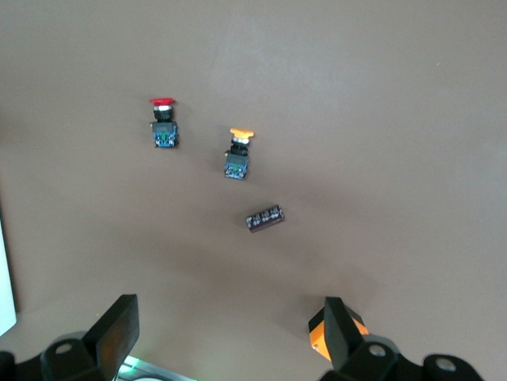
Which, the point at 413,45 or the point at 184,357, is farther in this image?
the point at 184,357

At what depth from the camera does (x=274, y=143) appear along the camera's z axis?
20.90 inches

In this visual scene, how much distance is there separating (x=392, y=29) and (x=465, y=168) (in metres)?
0.254

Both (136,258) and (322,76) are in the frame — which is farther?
(136,258)

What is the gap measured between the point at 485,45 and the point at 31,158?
0.772m

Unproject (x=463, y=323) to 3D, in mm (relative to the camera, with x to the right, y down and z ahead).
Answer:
(395, 249, 589)

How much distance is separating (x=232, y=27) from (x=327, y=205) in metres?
0.327

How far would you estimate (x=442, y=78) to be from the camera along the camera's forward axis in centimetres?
48.9

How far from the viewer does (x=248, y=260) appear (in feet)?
1.922

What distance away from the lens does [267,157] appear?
537 millimetres

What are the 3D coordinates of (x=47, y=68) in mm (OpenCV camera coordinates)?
(-344, -203, 525)

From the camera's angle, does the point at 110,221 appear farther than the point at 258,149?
Yes

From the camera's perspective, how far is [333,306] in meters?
0.137

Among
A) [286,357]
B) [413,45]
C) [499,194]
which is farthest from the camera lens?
[286,357]

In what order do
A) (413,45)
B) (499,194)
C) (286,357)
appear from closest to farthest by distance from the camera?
(413,45) < (499,194) < (286,357)

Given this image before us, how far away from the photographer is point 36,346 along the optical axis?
0.669 m

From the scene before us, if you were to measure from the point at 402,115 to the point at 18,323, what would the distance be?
840 mm

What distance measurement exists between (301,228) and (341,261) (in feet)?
0.322

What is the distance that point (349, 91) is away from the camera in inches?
19.82

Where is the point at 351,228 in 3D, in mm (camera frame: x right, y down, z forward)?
(173, 67, 558)

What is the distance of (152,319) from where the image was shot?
0.632 metres

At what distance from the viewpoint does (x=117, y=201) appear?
575 millimetres

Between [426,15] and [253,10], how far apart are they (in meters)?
0.261
